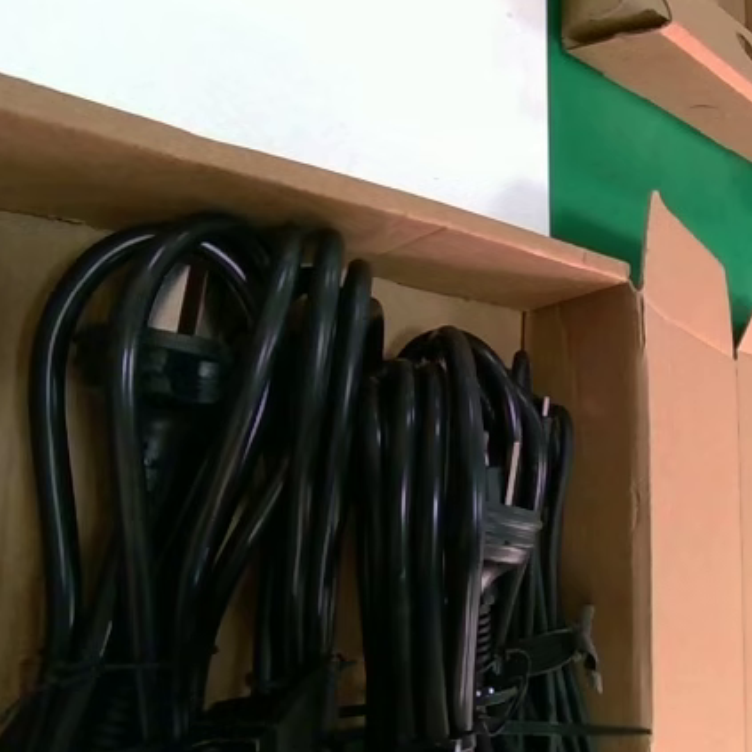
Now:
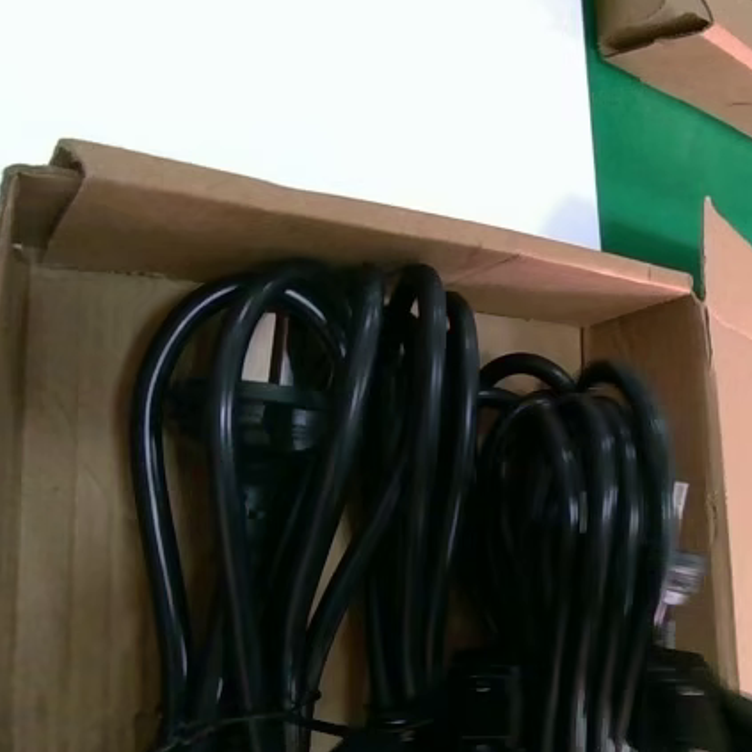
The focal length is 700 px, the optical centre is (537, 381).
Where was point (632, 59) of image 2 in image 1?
[593, 53]
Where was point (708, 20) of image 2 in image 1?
[667, 17]
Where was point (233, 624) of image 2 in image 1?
[126, 573]
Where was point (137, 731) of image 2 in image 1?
[22, 677]
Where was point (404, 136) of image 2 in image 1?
[350, 107]
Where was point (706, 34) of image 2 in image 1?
[664, 31]
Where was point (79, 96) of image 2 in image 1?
[2, 34]
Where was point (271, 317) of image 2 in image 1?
[184, 268]
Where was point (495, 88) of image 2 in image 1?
[449, 68]
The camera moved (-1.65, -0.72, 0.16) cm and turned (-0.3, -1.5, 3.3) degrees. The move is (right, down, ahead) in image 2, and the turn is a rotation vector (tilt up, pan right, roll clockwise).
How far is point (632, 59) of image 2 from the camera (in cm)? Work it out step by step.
Match in image 1: (593, 53)
Lens distortion: small
Corrected for the turn = (593, 53) rotated by (0.3, 1.5, -3.3) degrees = (592, 45)
Parallax in x = 592 - 632 = -40 px
Pixels from centre = 592 - 537 = 55 px
Depth = (focal length × move right - pixels from centre × move ahead) / parallax = (700 × (-1.65) - 55 × 0.16) / (-40) = (-1155 - 8.8) / (-40) = -1163.8 / (-40) = 29.1 cm
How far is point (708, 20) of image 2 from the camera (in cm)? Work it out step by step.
Match in image 1: (667, 17)
Lens distortion: small
Corrected for the turn = (667, 17) rotated by (0.3, 1.5, -3.3) degrees = (665, 3)
Parallax in x = 665 - 708 = -43 px
Pixels from centre = 665 - 537 = 128 px
Depth = (focal length × move right - pixels from centre × move ahead) / parallax = (700 × (-1.65) - 128 × 0.16) / (-43) = (-1155 - 20.48) / (-43) = -1175.48 / (-43) = 27.3 cm
